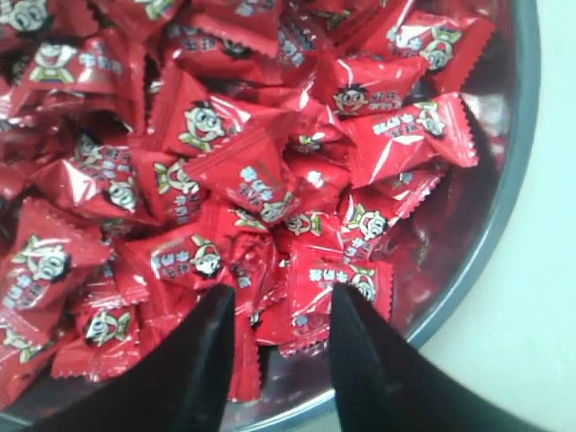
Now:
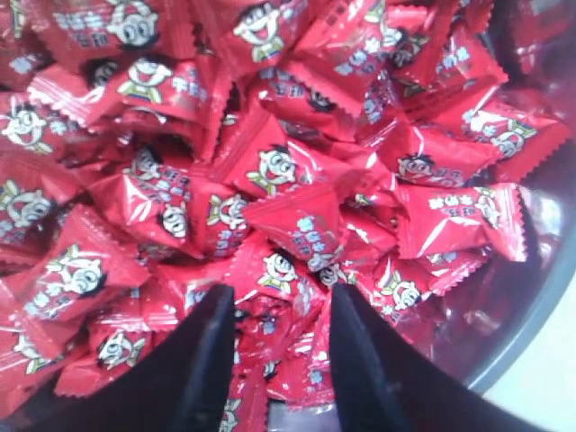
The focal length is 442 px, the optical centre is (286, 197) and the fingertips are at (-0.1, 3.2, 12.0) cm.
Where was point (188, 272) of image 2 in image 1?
[152, 242]
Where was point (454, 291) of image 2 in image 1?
[419, 210]
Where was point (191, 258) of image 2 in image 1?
[150, 227]
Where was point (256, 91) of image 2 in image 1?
[169, 52]
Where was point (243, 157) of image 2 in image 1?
[172, 120]
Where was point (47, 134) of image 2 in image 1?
out of view
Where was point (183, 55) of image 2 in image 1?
[85, 31]
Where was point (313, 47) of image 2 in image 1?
out of view
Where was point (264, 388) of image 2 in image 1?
[252, 337]
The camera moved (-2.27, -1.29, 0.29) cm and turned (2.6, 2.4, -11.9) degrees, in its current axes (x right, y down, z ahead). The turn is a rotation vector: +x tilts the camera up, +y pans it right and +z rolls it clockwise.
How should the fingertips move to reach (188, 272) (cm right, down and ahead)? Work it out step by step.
Same point in image 1: (152, 242)
Lens distortion: small
Without the rotation = (152, 242) rotated by (-2.6, -2.4, 11.9) degrees = (122, 232)
Shift in x = 122 - 188 = -66 px
Pixels from centre = 122 - 286 = -164 px
Depth = (focal length * move right - pixels from centre * move ahead) / shift = (442 * (-2.27) - (-164) * 0.29) / (-66) = (-1003.34 - (-47.56)) / (-66) = -955.78 / (-66) = 14.5 cm
Right of the camera = (x - centre x) * depth / focal length = (188 - 286) * 14.5 / 442 = -3.2 cm
Down from the camera = (y - centre y) * depth / focal length = (272 - 197) * 14.5 / 442 = 2.5 cm
Offset = (right, down, depth) - fingertips = (-3.2, 2.5, 14.5) - (-0.1, 3.2, 12.0) = (-3.1, -0.7, 2.5) cm
Between the fingers? no
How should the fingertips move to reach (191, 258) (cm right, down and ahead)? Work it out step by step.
Same point in image 1: (150, 227)
Lens distortion: small
Without the rotation = (150, 227) rotated by (-2.6, -2.4, 11.9) degrees = (124, 216)
Shift in x = 124 - 191 = -67 px
Pixels from centre = 124 - 286 = -162 px
Depth = (focal length * move right - pixels from centre * move ahead) / shift = (442 * (-2.27) - (-162) * 0.29) / (-67) = (-1003.34 - (-46.98)) / (-67) = -956.36 / (-67) = 14.3 cm
Right of the camera = (x - centre x) * depth / focal length = (191 - 286) * 14.3 / 442 = -3.1 cm
Down from the camera = (y - centre y) * depth / focal length = (258 - 197) * 14.3 / 442 = 2.0 cm
Offset = (right, down, depth) - fingertips = (-3.1, 2.0, 14.3) - (-0.1, 3.2, 12.0) = (-3.0, -1.2, 2.3) cm
Between the fingers? no
